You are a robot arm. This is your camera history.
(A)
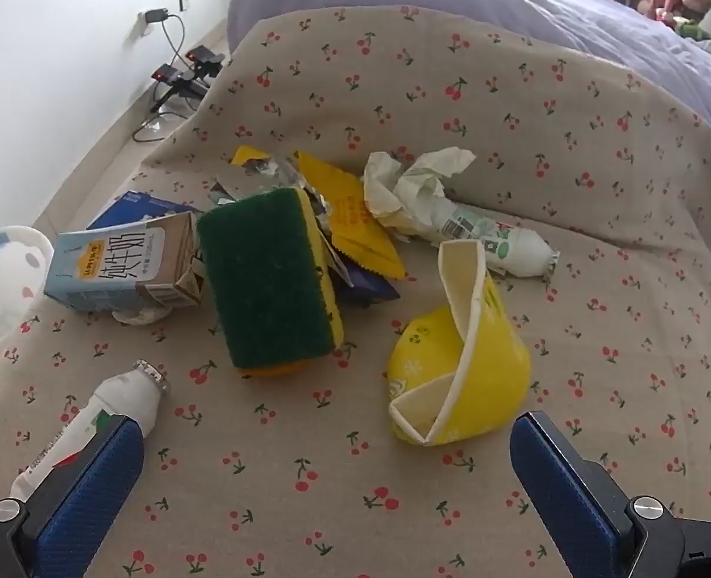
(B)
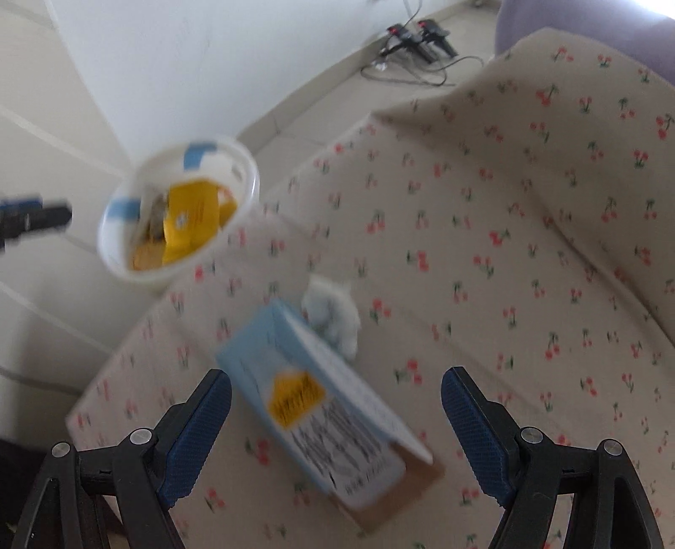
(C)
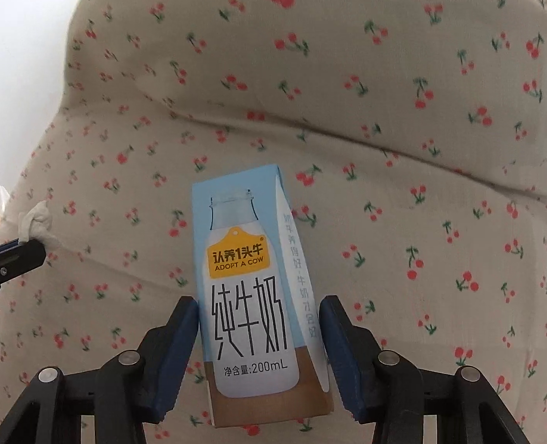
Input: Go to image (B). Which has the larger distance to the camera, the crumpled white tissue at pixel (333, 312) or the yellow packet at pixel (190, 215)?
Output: yellow packet
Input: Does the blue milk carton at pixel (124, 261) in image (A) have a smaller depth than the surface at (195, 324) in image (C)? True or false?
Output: false
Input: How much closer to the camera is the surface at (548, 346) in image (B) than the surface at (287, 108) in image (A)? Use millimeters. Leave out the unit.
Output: 167
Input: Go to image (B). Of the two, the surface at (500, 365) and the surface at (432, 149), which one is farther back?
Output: surface at (432, 149)
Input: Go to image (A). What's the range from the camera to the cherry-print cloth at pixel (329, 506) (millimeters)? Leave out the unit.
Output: 179
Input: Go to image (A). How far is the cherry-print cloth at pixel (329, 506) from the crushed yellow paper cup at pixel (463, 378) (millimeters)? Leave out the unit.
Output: 96
